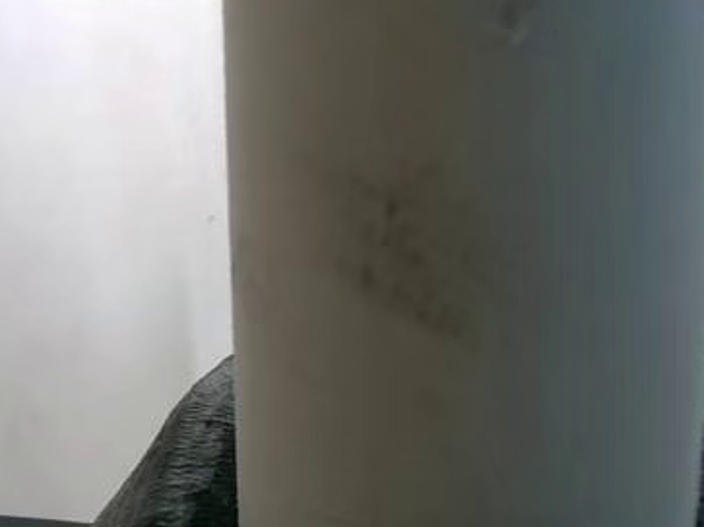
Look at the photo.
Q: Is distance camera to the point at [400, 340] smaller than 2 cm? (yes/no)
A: no
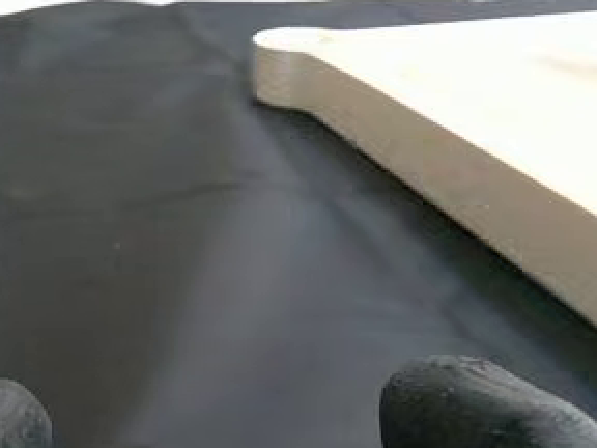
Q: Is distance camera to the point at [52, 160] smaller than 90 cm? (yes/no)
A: yes
